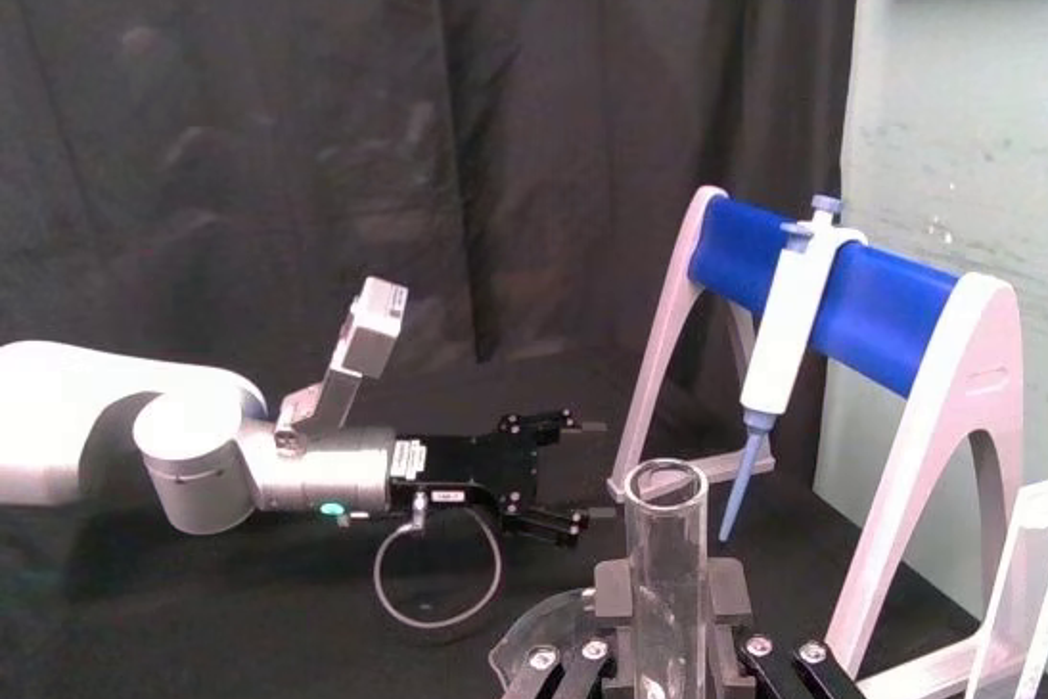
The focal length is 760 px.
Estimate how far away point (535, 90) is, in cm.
87.6
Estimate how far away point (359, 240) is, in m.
0.849
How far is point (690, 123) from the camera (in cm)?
93.4
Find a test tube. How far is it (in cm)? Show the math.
Location: (665, 489)
Edge pixels: (633, 598), (706, 598)
Span in the image = 706 - 633 = 73 px
True span: about 1.4 cm
Distance = focal length * true span / span in the image = 760 * 1.4 / 73 = 14.6 cm
